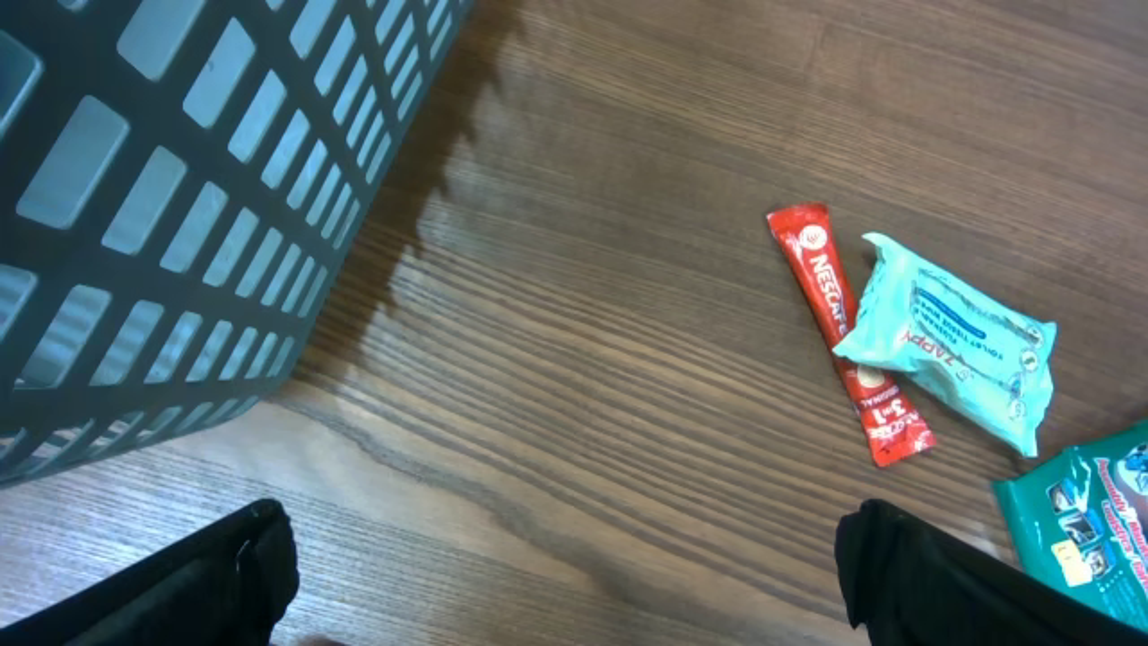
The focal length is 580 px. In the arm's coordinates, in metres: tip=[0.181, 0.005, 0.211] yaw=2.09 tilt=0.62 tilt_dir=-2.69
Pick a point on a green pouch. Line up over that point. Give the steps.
Green pouch: at (1073, 505)
Going straight down, the gripper lands at: (553, 451)
Offset right in the picture ≈ 0.283 m
Offset up in the picture ≈ -0.026 m
Picture right, in the arm's axes = (cos(yaw), sin(yaw)) = (cos(2.09), sin(2.09)) = (-0.496, 0.868)
Picture up, in the arm's axes = (-sin(yaw), cos(yaw)) = (-0.868, -0.496)
Move = offset right × picture right + offset up × picture up = 0.283 × (-0.496, 0.868) + (-0.026) × (-0.868, -0.496) = (-0.118, 0.259) m
Goal = tip + move = (0.181, 0.005) + (-0.118, 0.259) = (0.063, 0.264) m
Distance to move = √((-0.118)² + 0.259²) = 0.285 m
Already lined up (within 0.02 m)? 0.285 ≥ 0.02, so no
